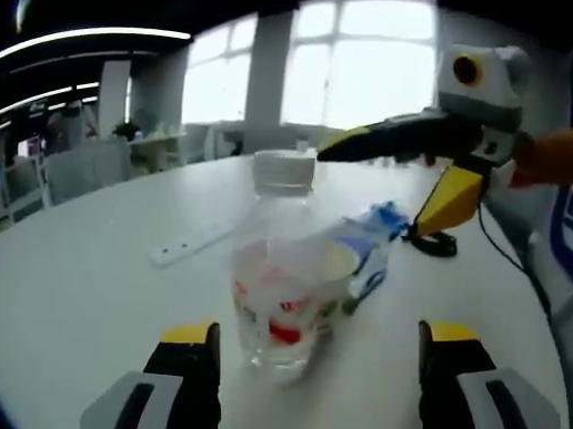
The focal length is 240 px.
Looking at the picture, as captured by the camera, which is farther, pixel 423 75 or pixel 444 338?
pixel 423 75

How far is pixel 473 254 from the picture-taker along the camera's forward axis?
0.370 metres

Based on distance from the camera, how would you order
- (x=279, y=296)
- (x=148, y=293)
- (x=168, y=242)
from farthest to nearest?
(x=168, y=242), (x=148, y=293), (x=279, y=296)

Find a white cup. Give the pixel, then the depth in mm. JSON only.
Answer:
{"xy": [342, 262], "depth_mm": 199}

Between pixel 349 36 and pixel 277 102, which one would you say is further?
pixel 277 102

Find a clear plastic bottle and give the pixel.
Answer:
(272,300)

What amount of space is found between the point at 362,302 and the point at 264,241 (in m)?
0.199

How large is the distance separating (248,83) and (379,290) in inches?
131.78

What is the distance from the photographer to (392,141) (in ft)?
0.581

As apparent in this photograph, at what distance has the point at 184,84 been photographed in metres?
3.654

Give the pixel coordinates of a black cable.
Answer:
[434,243]

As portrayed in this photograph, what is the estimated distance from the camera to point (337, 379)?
0.166 m

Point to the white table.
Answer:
(78, 317)

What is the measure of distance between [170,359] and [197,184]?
67.3 cm

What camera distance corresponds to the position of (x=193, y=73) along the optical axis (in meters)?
3.473

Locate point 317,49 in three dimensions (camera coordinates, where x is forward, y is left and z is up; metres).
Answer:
(2.300, -0.303, 1.982)

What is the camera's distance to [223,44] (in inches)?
117.49

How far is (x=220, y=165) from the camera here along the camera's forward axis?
94.2cm

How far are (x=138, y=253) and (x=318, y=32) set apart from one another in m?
3.012

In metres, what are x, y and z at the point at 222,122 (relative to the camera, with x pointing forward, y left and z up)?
(3.370, 1.010, 1.419)

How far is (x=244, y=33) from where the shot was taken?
2736 millimetres

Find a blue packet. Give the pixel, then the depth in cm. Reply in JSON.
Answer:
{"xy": [382, 222], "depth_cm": 42.0}

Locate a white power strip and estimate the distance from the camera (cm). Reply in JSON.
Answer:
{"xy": [189, 245], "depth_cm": 36.3}
